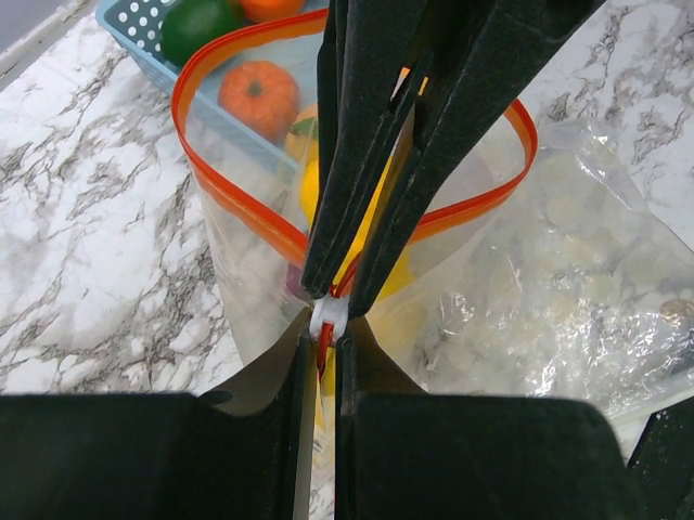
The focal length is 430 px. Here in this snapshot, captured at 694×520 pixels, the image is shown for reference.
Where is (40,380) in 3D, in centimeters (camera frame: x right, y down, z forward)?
(-27.0, 10.0, 36.6)

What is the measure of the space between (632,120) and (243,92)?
39.6 cm

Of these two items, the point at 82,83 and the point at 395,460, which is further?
the point at 82,83

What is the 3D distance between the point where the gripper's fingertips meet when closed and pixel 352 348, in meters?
0.05

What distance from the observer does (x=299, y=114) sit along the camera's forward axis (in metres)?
0.37

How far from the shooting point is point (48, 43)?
0.47 m

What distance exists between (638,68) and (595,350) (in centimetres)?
31.6

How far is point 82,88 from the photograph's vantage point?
0.45 meters

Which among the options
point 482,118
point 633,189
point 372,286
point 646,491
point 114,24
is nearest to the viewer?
point 482,118

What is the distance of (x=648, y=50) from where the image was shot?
0.46 m

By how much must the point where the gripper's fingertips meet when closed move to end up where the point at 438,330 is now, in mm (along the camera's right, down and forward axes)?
(85, 40, 230)

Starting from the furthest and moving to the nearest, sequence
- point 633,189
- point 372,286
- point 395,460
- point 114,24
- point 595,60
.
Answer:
point 595,60, point 633,189, point 114,24, point 372,286, point 395,460

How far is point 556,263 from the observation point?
0.40 meters

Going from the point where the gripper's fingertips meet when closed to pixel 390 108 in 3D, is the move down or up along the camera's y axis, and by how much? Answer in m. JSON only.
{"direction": "up", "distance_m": 0.050}

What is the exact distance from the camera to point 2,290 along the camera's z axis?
0.39 m

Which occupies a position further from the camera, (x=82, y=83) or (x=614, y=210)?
(x=82, y=83)

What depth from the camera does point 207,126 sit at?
15.30 inches

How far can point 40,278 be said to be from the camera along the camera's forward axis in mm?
391

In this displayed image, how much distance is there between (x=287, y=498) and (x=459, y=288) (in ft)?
1.12

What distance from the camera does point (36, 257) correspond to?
0.40m

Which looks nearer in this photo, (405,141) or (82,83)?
(405,141)

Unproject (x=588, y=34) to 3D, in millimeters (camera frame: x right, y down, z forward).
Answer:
(265, -259, 470)

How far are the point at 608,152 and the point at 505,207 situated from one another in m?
0.13

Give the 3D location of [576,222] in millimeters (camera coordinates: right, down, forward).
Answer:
(217, -42, 407)

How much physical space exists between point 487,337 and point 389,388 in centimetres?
32.1

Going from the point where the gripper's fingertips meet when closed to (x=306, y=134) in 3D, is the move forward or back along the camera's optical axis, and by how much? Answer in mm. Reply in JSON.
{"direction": "forward", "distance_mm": 196}

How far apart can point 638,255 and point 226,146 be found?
404 millimetres
